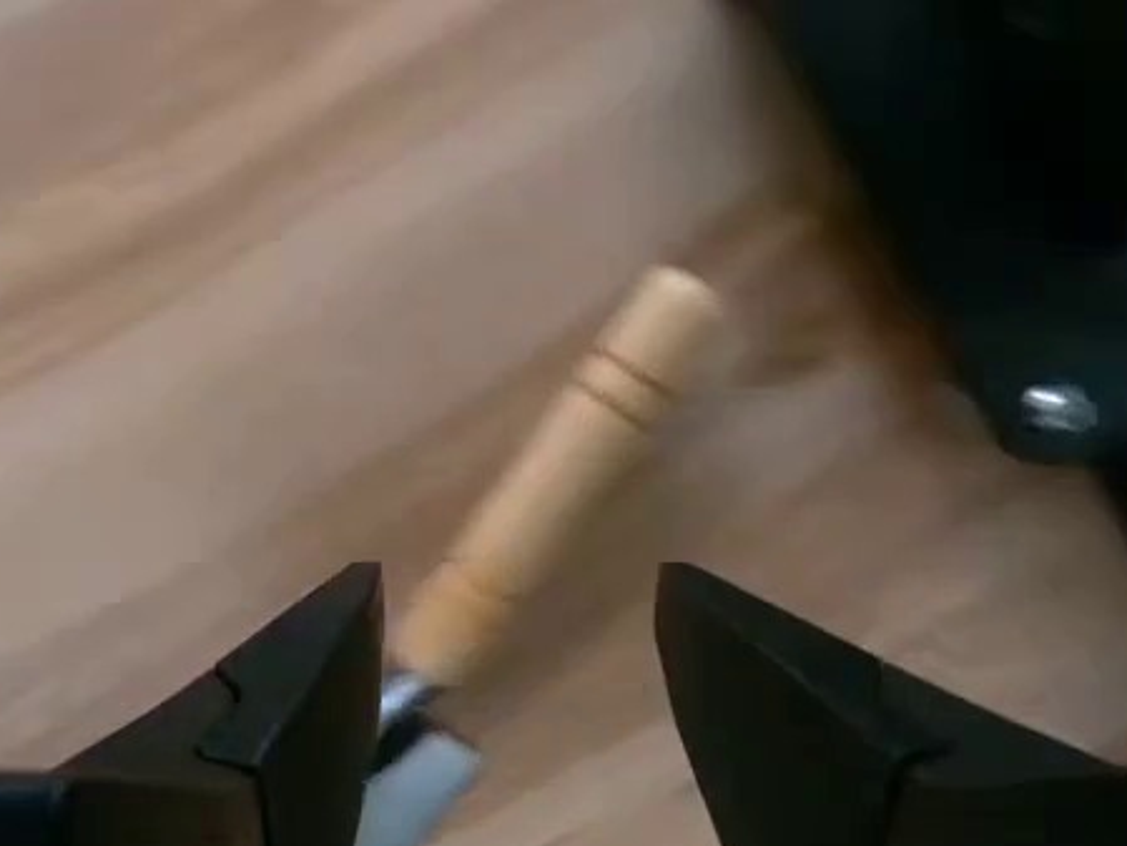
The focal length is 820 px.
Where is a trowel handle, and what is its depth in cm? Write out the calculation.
Pixel: (588, 443)
Opposite edges: (420, 675), (701, 284)
Apparent span = √((701 − 420)² + (675 − 284)²) = 481 px
True span ≈ 9.7 cm
Distance from the camera = focal length × true span / apparent span = 820 × 9.7 / 481 = 16.5 cm
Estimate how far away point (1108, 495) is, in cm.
18.0
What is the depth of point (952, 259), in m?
0.15
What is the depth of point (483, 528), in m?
0.17
